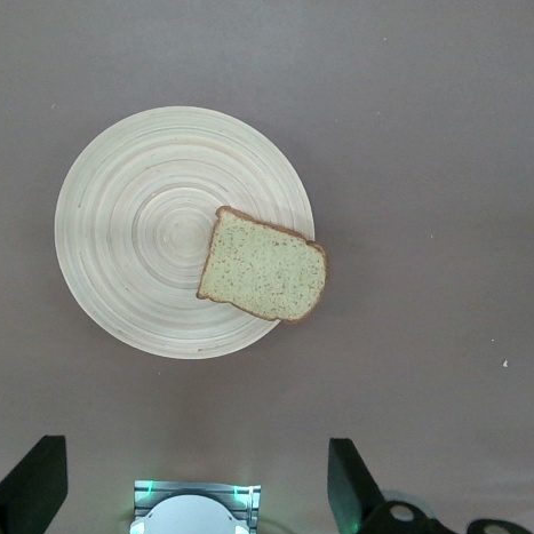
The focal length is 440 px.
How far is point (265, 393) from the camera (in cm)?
63.0
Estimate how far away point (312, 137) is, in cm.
51.1
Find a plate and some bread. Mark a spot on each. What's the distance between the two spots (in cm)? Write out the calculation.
Plate: pixel (144, 191), depth ≈ 51.5 cm
Bread: pixel (263, 269), depth ≈ 51.3 cm
Offset across the image ≈ 16.5 cm
Depth offset = 51.5 − 51.3 = 0.2 cm
Total distance = √(offset across the image² + depth offset²) = √(16.5² + 0.2²) = 16.5 cm
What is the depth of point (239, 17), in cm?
46.7
